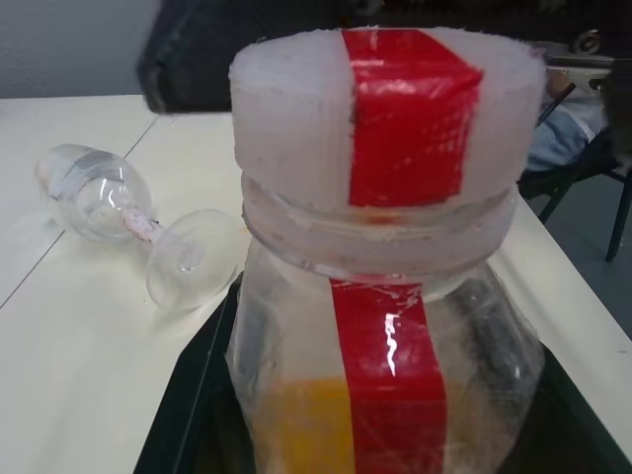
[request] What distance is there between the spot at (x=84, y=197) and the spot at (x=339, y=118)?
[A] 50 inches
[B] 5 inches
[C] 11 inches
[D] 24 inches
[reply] C
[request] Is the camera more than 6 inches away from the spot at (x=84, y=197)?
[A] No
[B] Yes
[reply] B
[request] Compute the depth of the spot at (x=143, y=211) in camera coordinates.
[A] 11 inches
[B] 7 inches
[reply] A
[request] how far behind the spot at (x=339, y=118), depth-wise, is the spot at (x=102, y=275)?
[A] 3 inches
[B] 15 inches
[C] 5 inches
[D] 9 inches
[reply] D
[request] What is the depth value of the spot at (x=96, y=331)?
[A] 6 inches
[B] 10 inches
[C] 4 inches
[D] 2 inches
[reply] B
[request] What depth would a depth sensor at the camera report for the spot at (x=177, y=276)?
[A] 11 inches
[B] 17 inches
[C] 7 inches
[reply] A
